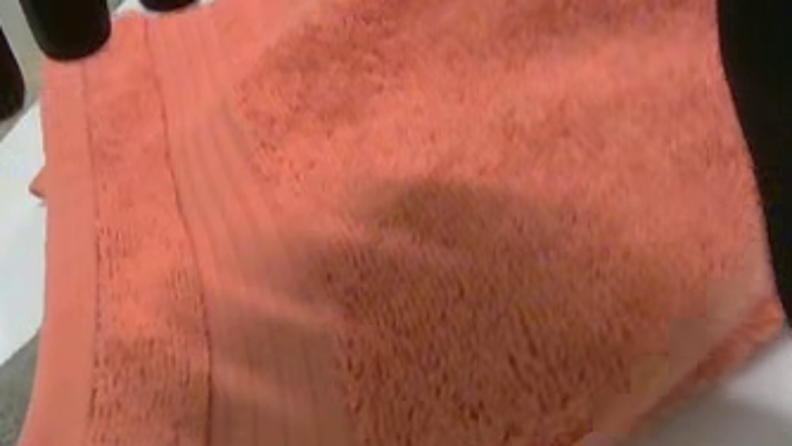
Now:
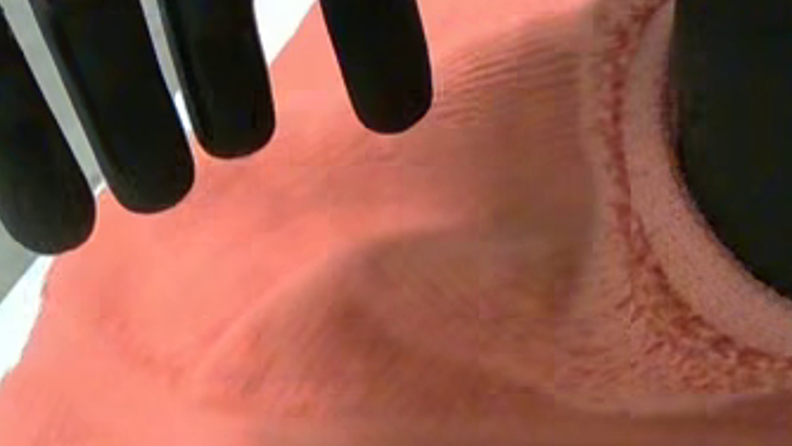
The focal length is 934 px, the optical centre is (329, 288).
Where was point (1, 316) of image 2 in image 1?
out of view
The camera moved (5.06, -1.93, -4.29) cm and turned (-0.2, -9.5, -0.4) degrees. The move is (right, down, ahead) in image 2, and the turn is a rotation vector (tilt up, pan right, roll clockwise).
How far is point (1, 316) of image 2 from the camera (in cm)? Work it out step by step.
Match in image 1: out of view, so can't triangulate
Depth ≈ 61.0 cm
